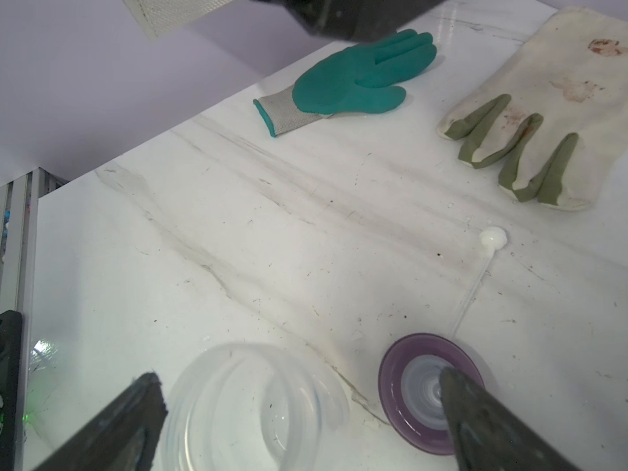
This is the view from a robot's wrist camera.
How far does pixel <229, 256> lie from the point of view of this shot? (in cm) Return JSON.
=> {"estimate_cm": 29.5}
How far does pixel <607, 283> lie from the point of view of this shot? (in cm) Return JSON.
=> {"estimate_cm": 23.6}
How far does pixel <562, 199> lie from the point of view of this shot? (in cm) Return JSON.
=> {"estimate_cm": 25.3}
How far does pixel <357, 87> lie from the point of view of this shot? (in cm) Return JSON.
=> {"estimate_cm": 34.4}
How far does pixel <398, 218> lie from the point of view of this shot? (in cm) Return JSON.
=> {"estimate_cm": 28.5}
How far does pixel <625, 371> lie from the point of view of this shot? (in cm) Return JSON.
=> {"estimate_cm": 21.2}
